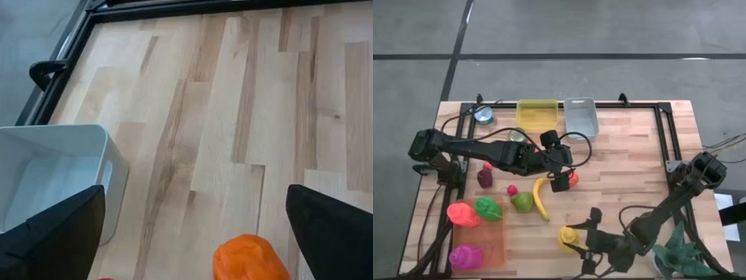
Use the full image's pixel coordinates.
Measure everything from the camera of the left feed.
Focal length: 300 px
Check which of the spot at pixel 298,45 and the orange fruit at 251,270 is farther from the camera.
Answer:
spot at pixel 298,45
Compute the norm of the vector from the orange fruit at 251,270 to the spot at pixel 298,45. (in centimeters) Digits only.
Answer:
32.9
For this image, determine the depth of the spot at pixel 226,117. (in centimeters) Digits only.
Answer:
41.4
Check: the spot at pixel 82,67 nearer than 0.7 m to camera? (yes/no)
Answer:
yes
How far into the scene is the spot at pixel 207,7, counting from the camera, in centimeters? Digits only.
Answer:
51.9
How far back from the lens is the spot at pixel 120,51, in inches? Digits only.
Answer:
21.1
